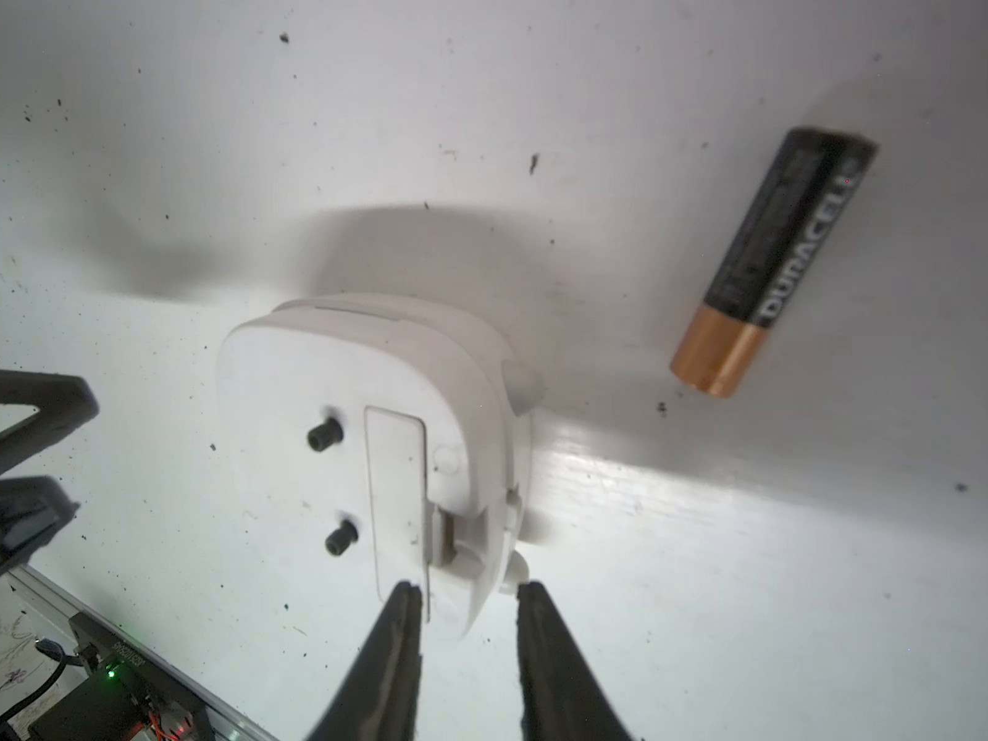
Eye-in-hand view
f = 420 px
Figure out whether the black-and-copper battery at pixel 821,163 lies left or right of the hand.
Right

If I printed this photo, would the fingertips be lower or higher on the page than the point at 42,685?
Higher

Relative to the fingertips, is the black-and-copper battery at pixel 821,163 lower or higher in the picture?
Higher

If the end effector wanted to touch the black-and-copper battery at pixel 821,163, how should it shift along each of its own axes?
Right by 6.0 cm, then up by 8.5 cm, then forward by 1.5 cm

